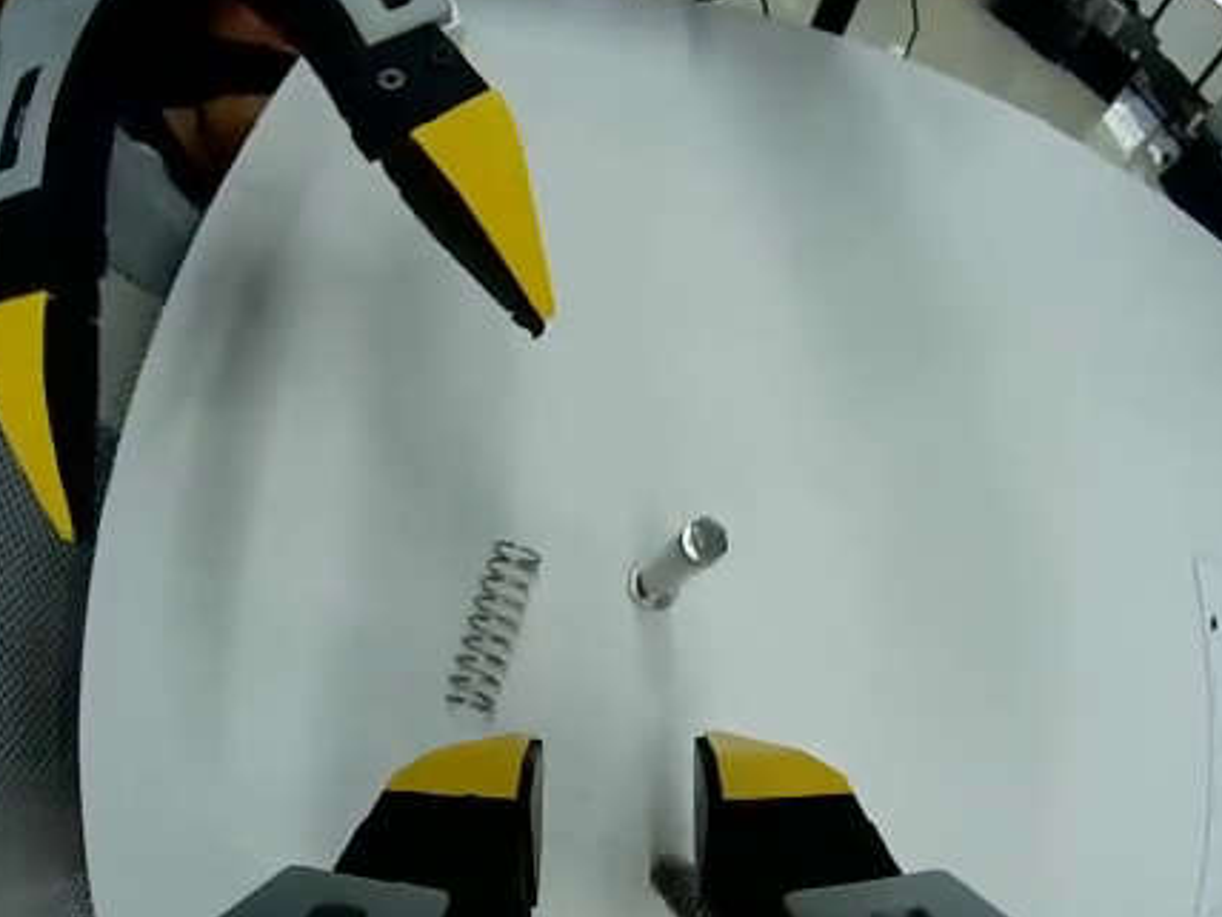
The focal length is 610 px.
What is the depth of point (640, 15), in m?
0.334
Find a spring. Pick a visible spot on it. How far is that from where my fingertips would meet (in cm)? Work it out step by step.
Where the fingertips would meet: at (614, 759), depth ≈ 12.5 cm
Spring: at (506, 581), depth ≈ 18.2 cm
Ahead = object depth − fingertip depth = 18.2 − 12.5 = 5.7 cm
Right of the fingertips ≈ -3.1 cm
Down from the fingertips ≈ -3.2 cm
Total distance = √(ahead² + right² + down²) = √(5.7² + (-3.1)² + (-3.2)²) = 7.2 cm
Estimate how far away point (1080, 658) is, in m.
0.200
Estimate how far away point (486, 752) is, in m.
0.098
